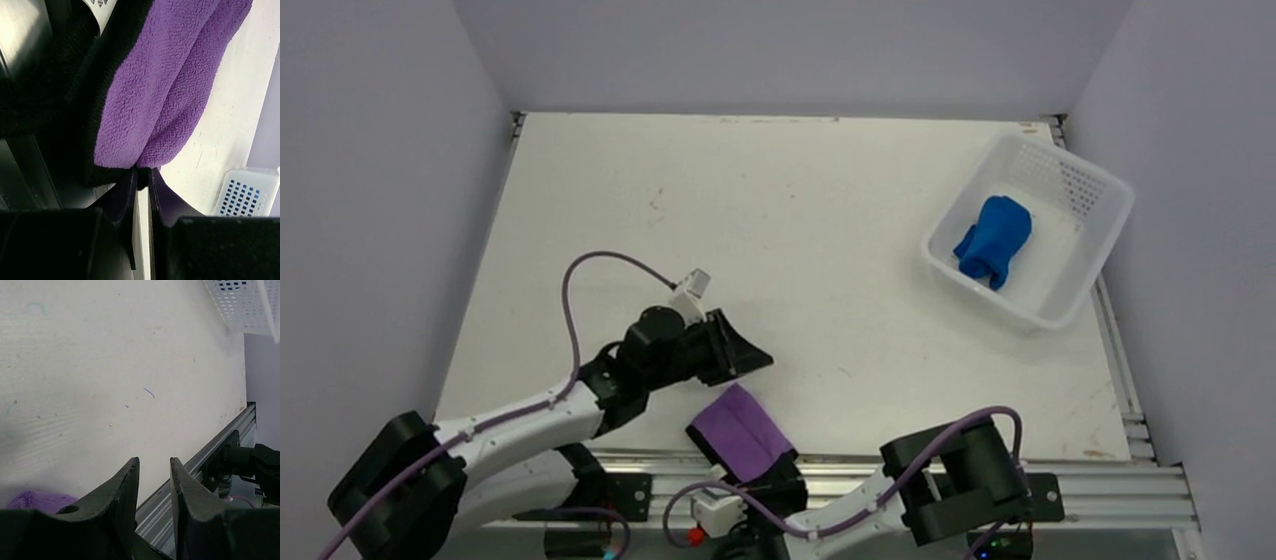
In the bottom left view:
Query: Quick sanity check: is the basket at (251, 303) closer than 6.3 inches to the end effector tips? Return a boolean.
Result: false
